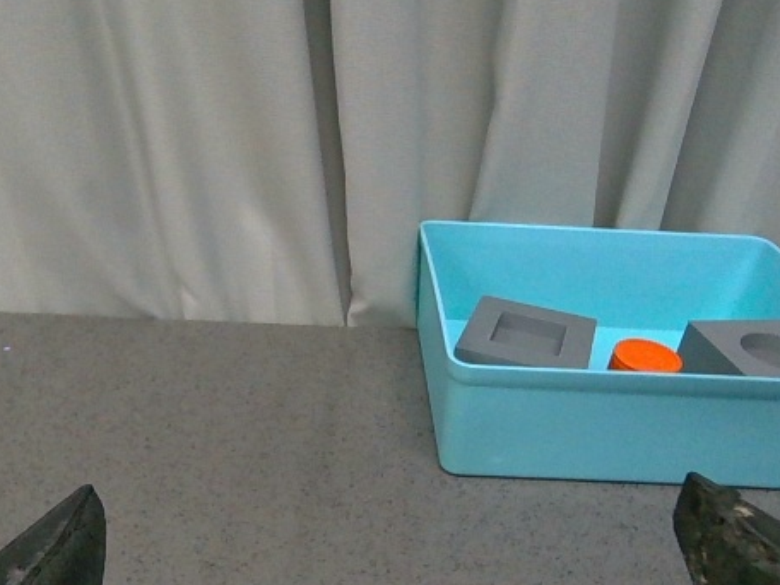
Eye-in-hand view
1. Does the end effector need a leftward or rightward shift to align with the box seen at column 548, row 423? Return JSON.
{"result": "right"}
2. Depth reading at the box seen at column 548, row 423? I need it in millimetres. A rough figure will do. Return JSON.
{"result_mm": 452}
